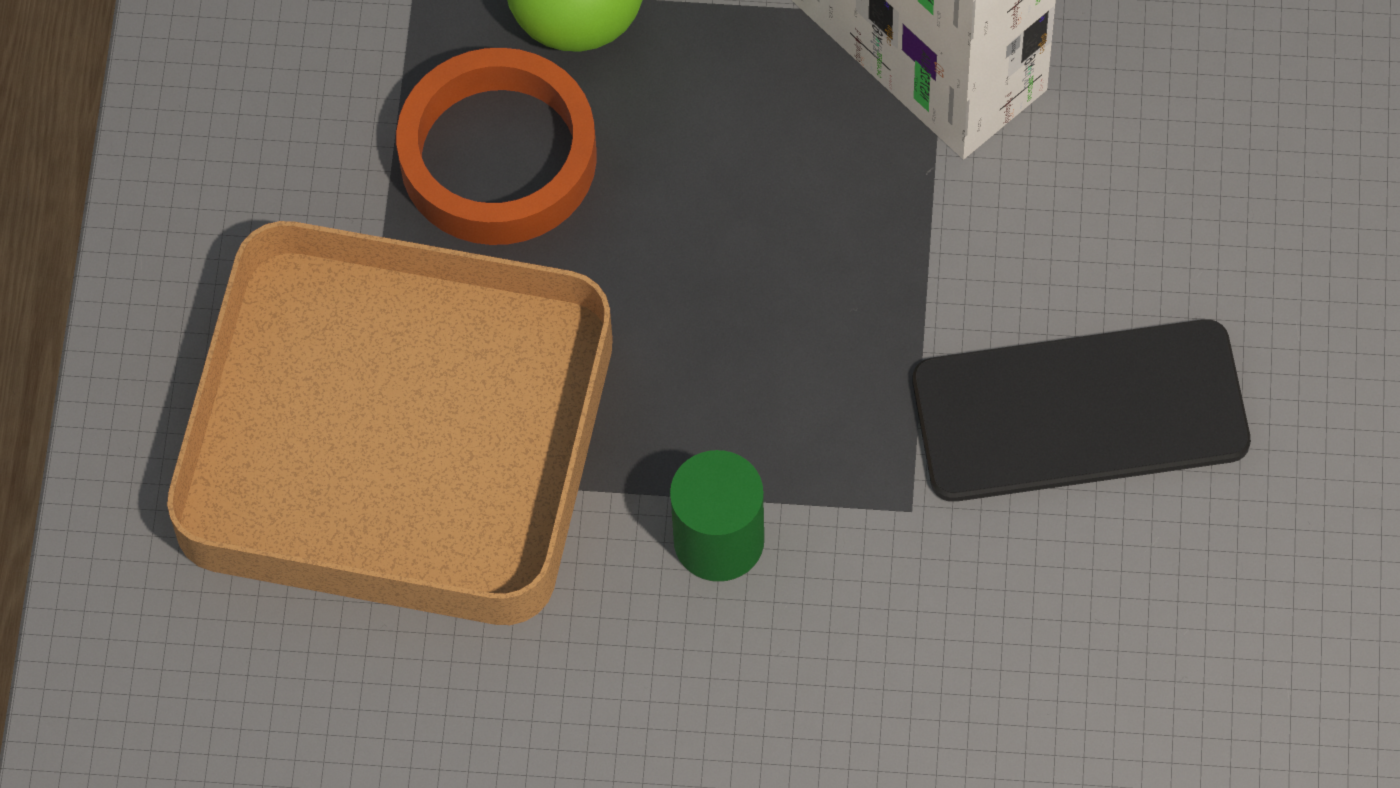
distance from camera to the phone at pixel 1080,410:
2.17 m
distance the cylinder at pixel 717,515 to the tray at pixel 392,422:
0.18 m
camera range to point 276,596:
2.15 m
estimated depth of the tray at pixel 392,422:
2.18 m
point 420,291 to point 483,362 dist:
0.05 m
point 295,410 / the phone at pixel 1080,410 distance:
0.38 m
